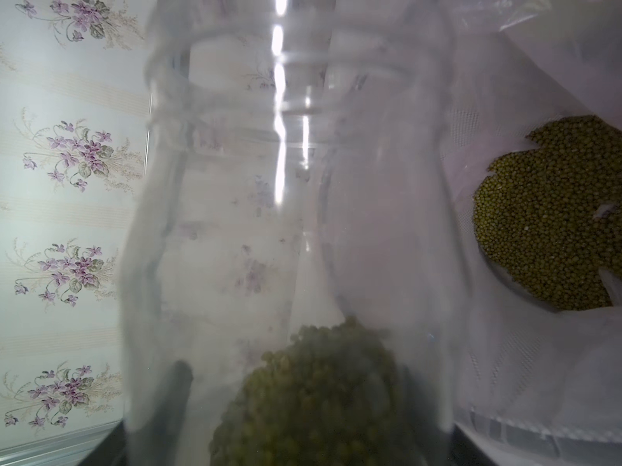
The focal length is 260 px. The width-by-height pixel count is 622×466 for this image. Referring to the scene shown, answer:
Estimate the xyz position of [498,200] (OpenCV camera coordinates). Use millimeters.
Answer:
(222, -37, 338)

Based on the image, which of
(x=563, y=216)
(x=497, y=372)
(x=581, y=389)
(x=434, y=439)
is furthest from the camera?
(x=563, y=216)

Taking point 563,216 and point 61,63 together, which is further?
point 61,63

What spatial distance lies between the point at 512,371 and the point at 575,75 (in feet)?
0.522

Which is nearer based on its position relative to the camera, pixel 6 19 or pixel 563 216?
pixel 563 216

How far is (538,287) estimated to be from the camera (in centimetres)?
32.5

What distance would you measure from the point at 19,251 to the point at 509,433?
671 millimetres

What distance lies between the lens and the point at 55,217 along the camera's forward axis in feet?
1.440

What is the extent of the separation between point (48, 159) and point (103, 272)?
215 millimetres

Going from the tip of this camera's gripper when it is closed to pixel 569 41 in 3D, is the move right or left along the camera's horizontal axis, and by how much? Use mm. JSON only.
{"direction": "right", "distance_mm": 140}

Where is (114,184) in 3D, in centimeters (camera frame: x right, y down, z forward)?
(-39.3, -9.0, 48.3)

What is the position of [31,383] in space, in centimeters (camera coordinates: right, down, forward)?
(-51.8, 26.1, 43.7)

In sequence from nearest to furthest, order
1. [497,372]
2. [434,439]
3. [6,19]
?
[434,439] → [497,372] → [6,19]

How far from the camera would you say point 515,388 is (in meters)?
0.146

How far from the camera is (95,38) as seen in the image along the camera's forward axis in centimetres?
43.9

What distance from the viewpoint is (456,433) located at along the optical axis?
0.068 meters

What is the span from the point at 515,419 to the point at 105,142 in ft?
2.114

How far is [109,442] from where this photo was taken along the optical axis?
58 millimetres

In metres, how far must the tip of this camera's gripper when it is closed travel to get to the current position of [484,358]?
0.140

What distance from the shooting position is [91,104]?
0.449 m

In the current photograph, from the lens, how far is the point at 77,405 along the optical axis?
47.9 centimetres

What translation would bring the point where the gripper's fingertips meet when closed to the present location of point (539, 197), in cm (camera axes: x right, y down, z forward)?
(25.5, -8.6, 21.5)

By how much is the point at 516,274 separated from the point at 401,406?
0.336 metres

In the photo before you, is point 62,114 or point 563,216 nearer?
point 563,216

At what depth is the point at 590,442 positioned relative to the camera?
4.22 inches

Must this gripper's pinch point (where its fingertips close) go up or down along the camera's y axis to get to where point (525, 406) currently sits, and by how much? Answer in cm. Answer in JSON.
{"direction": "down", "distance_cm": 2.7}

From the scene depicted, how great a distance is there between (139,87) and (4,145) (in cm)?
24.0
